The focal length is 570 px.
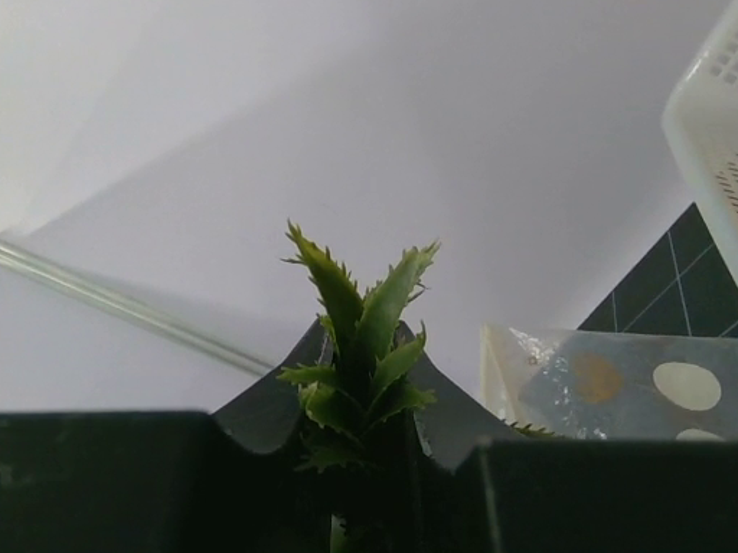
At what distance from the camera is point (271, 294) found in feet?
2.969

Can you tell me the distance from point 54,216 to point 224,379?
391mm

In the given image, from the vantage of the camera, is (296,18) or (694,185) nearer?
(694,185)

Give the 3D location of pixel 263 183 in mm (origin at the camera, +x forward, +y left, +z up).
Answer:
(767, 144, 126)

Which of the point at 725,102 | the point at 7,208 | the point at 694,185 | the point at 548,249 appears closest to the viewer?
the point at 694,185

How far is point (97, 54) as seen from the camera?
27.73 inches

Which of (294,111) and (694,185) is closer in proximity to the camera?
(694,185)

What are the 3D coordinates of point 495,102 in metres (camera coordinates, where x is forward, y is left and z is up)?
(0.609, -0.137, 0.189)

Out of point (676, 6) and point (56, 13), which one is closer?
point (676, 6)

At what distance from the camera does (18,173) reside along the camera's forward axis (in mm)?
882

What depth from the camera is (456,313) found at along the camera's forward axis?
82.3 cm

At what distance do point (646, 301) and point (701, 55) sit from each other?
25.4 centimetres

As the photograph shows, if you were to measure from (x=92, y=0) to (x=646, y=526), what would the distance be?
2.594 ft

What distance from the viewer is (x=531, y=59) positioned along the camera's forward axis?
57.0 centimetres

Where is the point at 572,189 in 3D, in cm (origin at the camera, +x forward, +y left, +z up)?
(64.8, -23.6, 10.1)

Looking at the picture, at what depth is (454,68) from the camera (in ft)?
1.961

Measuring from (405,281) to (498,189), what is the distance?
0.593 m

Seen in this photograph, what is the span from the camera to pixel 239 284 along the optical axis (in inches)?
35.82

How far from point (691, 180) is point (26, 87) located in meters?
0.815

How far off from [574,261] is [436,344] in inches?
10.25

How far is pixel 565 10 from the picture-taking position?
533mm

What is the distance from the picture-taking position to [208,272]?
91.2cm

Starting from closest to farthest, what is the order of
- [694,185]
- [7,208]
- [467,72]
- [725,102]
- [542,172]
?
[694,185]
[725,102]
[467,72]
[542,172]
[7,208]
